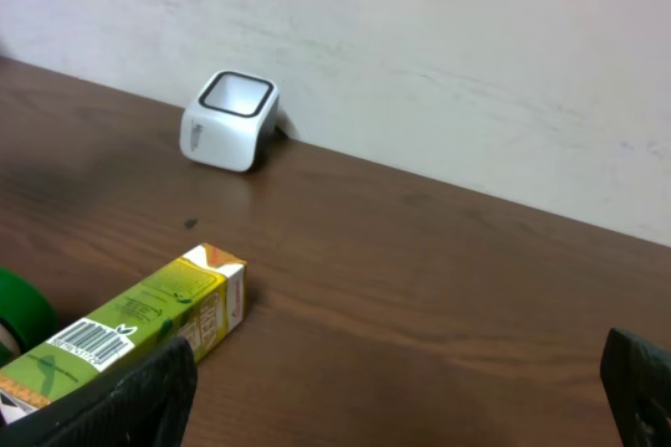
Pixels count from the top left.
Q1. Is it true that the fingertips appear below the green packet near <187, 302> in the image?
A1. Yes

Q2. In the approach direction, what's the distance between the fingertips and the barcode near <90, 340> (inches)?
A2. 3.1 in

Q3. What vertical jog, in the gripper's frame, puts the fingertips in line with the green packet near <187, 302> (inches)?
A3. Down: 2.6 in

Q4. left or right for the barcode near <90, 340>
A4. Left

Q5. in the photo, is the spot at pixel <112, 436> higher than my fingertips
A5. No

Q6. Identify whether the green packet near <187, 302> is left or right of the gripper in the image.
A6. Left

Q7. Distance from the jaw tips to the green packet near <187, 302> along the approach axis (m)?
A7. 0.118 m

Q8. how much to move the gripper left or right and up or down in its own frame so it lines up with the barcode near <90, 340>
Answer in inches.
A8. Left: 5.8 in; down: 2.4 in

